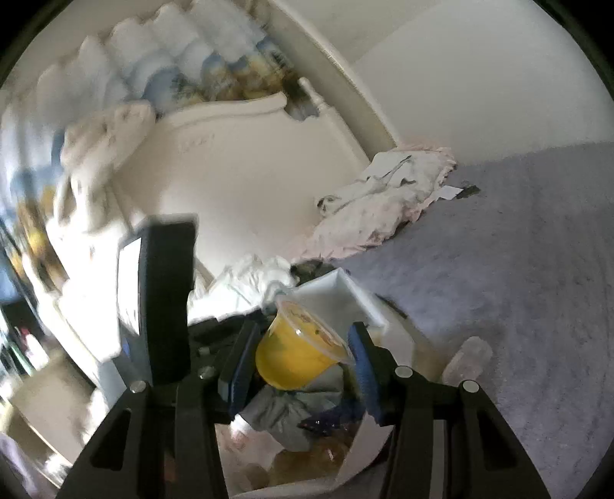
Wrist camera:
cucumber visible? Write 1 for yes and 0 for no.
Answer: 0
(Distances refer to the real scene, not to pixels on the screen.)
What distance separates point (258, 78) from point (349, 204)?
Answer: As the crow flies, point (258, 78) to point (349, 204) is 767 millimetres.
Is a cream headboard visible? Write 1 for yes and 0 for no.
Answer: 1
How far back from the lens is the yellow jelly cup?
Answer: By my estimate, the yellow jelly cup is 117 millimetres from the camera.
